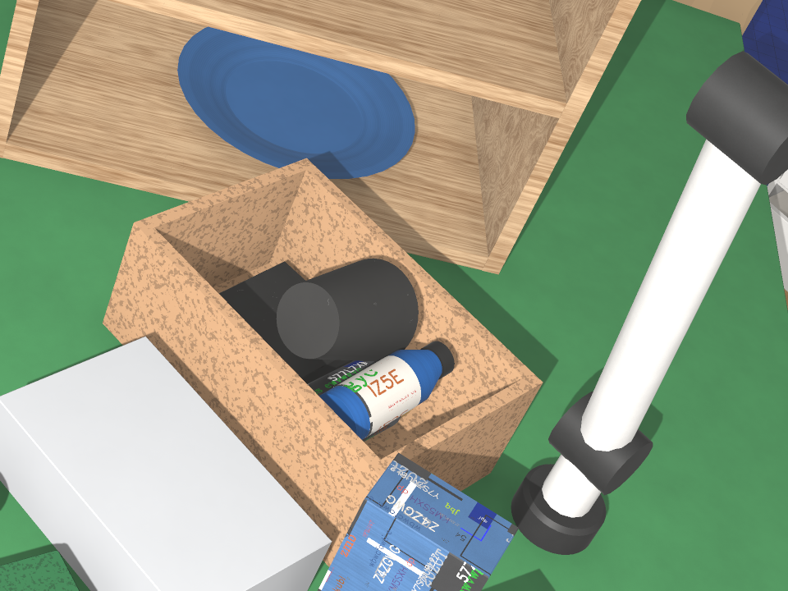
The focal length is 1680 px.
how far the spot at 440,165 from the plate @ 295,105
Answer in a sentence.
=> The distance of the spot at 440,165 from the plate @ 295,105 is about 0.16m.
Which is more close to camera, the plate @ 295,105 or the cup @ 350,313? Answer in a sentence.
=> Comparing the plate @ 295,105 and the cup @ 350,313, the smaller distance from the camera belongs to the cup.
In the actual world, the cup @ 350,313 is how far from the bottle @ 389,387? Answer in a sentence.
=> The Euclidean distance from the cup @ 350,313 to the bottle @ 389,387 measures 0.07m.
